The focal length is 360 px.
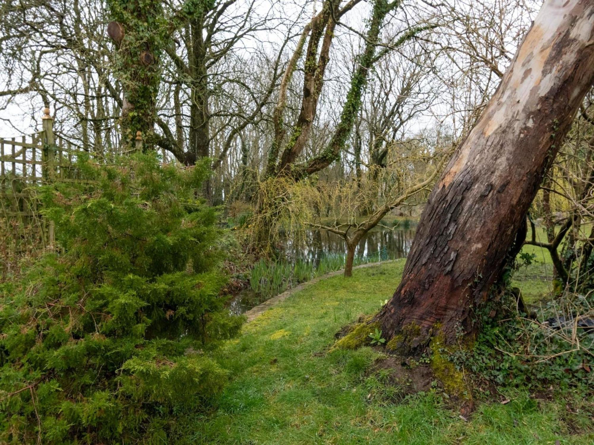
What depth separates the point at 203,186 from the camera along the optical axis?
39.2ft

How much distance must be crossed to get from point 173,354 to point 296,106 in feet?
37.3

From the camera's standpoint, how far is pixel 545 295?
4945 millimetres

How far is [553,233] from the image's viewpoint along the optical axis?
14.0 ft

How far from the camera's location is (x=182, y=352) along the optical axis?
2.52 m

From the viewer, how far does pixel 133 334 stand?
2406 mm

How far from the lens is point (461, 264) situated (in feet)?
9.20

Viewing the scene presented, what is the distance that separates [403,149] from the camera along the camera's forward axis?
309 inches

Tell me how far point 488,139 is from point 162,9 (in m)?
6.81

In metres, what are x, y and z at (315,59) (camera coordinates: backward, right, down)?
(-9.54, 0.49, -4.29)

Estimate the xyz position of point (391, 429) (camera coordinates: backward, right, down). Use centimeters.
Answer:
(-239, 62, 137)

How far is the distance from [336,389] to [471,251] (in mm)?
1504

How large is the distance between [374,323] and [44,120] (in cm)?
479

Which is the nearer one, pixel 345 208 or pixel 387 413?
pixel 387 413

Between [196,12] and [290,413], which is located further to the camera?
[196,12]

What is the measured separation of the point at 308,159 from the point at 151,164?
8.36m

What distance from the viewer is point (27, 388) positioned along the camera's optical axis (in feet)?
7.00

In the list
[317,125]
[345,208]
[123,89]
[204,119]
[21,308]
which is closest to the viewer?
[21,308]

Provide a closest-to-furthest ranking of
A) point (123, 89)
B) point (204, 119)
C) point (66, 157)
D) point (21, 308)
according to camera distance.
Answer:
point (21, 308), point (66, 157), point (123, 89), point (204, 119)

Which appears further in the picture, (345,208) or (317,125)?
(317,125)

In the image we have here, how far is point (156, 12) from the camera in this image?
6832mm

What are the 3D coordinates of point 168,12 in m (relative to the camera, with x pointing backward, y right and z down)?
(-7.58, -2.69, -4.40)

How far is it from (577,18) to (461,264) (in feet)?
6.28
